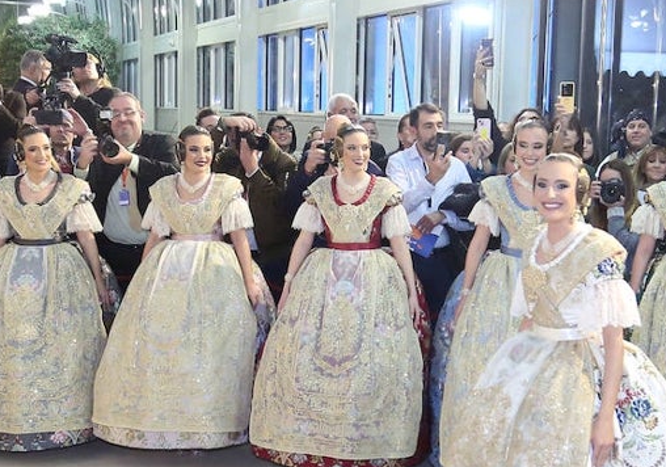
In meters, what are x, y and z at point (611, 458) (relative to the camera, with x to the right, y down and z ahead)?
(0.77, 0.62, 3.34)

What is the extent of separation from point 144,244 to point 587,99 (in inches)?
134

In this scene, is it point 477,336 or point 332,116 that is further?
point 332,116

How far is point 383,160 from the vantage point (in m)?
7.35

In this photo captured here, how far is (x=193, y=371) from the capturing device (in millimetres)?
5559

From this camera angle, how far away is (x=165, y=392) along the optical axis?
5.54 meters

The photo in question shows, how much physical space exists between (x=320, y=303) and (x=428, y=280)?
3.34 ft

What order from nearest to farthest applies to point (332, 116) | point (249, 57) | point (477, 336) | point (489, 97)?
point (477, 336), point (332, 116), point (489, 97), point (249, 57)

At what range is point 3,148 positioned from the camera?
25.3ft

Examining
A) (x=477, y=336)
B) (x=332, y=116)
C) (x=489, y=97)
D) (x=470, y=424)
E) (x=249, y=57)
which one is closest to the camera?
(x=470, y=424)

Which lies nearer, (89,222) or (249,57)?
(89,222)

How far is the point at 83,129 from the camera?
752 cm

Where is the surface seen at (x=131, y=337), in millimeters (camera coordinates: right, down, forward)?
(-876, 466, 5608)

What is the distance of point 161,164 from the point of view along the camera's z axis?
678 centimetres

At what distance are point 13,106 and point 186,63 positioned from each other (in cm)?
1597

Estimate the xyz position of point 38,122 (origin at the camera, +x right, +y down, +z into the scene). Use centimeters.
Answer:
(-160, -59, 721)

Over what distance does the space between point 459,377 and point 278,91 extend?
14.4 m

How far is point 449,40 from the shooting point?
42.8 ft

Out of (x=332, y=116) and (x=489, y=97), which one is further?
(x=489, y=97)

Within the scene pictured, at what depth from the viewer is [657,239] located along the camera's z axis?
17.1 ft

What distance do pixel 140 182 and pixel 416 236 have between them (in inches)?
61.1

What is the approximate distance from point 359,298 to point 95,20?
2602 cm

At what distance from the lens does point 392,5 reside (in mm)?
14188
